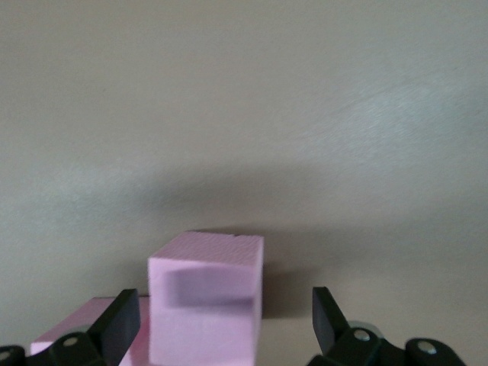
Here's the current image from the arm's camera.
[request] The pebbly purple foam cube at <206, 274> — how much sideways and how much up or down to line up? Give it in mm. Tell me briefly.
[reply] 10 mm to the left and 12 mm up, roughly.
